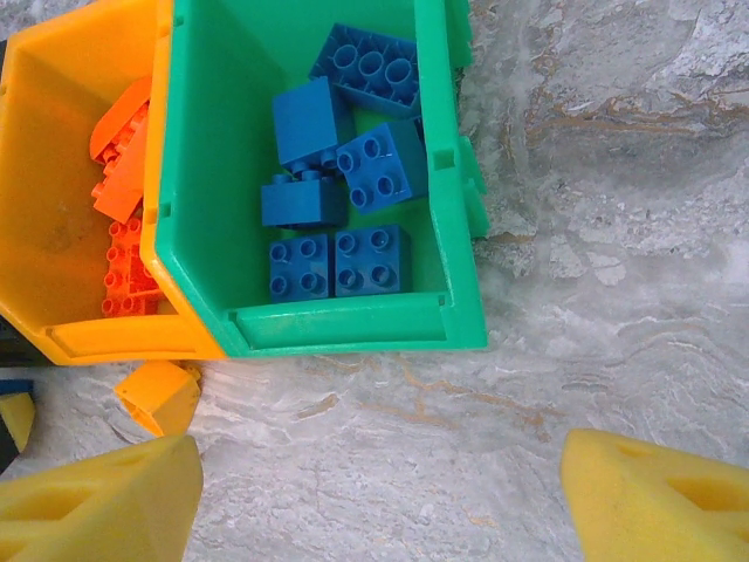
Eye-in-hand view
If the loose orange brick located at 158,395 were pushed a little toward the right edge of the frame, would it get farther from the centre?

no

To place a caption next to the loose orange brick located at 158,395 inside the gap between the loose orange brick located at 158,395 and the gripper, should it sit to the right or left of the loose orange brick located at 158,395?

right

